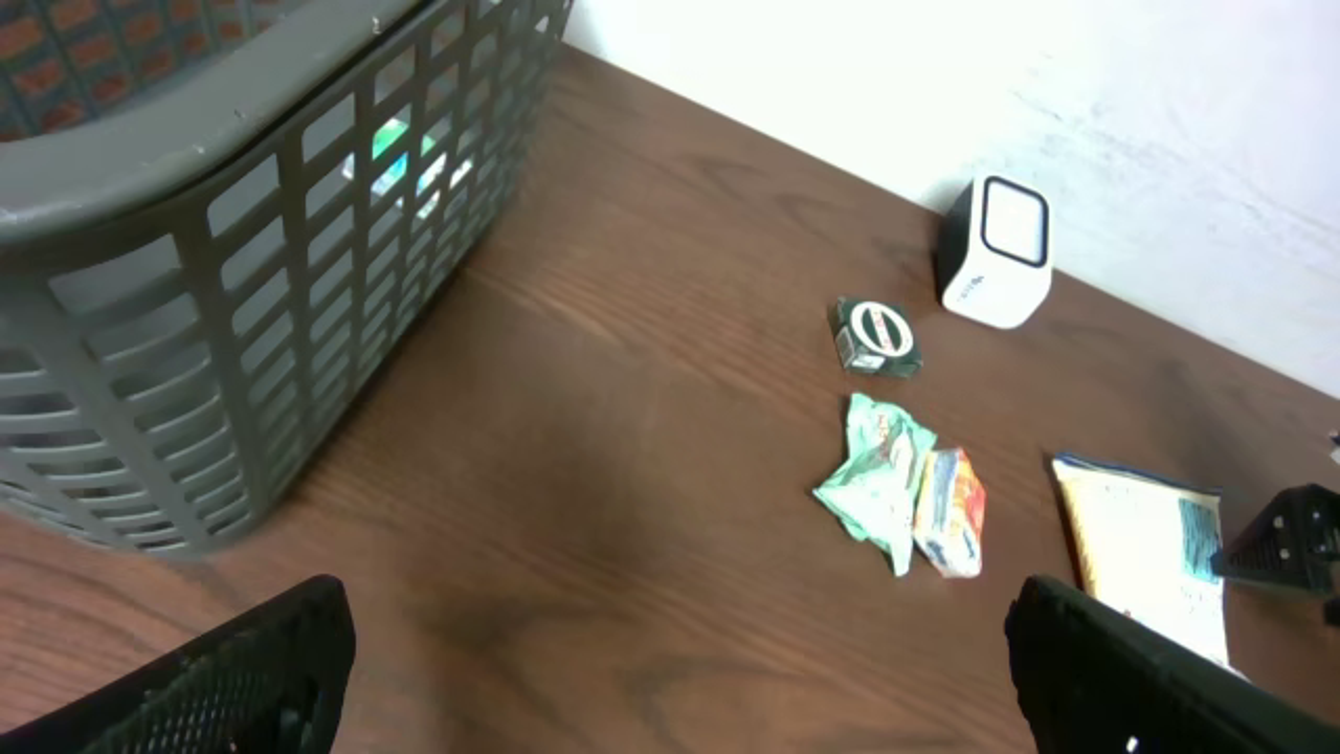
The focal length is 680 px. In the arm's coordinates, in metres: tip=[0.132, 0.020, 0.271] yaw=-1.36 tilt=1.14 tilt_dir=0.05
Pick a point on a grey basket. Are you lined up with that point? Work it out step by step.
Grey basket: pixel (243, 223)
Going straight down, the gripper lands: below the image
Offset right in the image ≈ -0.101 m
Offset up in the image ≈ 0.110 m
Image right, in the arm's axes = (cos(yaw), sin(yaw)) = (cos(-1.36), sin(-1.36)) = (0.209, -0.978)
Image up, in the arm's axes = (-sin(yaw), cos(yaw)) = (0.978, 0.209)
Move = offset right × image right + offset up × image up = -0.101 × (0.209, -0.978) + 0.110 × (0.978, 0.209) = (0.086, 0.122) m
New position = tip + move = (0.132, 0.020) + (0.086, 0.122) = (0.218, 0.142) m
Length of the move = √(0.086² + 0.122²) = 0.149 m
Lined up (within 0.02 m)? 0.149 ≥ 0.02, so no
